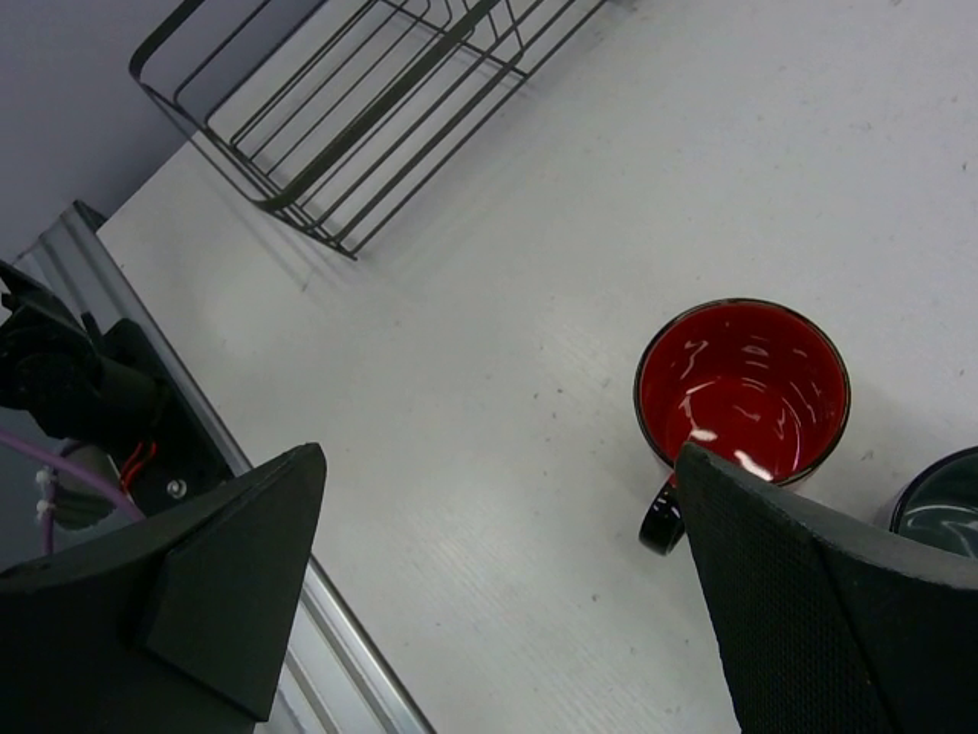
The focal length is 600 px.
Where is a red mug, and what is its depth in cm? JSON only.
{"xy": [741, 378], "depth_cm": 32.8}
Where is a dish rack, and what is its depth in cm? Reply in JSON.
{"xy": [330, 106], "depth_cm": 55.0}
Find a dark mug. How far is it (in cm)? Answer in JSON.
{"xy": [935, 513], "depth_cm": 27.6}
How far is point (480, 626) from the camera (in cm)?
33.8
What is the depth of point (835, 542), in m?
0.082
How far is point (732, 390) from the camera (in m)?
0.331
